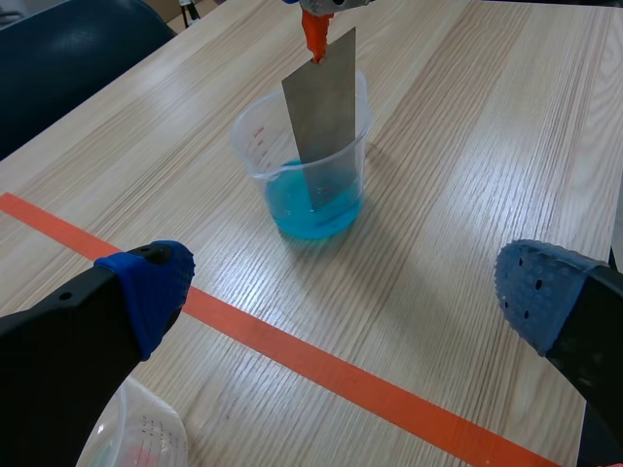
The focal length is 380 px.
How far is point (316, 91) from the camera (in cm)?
22.2
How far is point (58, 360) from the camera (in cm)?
6.8
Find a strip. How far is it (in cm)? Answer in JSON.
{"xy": [453, 433], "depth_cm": 20.3}
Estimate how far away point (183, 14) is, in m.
1.735
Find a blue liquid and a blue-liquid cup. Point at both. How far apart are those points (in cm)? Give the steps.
Blue liquid: pixel (293, 211), depth: about 26.9 cm
Blue-liquid cup: pixel (316, 206), depth: about 26.4 cm
Gap across the image: about 1.7 cm
Depth gap = 26.9 - 26.4 = 0.5 cm
Total distance = sqrt(gap across the image^2 + depth gap^2) = sqrt(1.7^2 + 0.5^2) = 1.8 cm
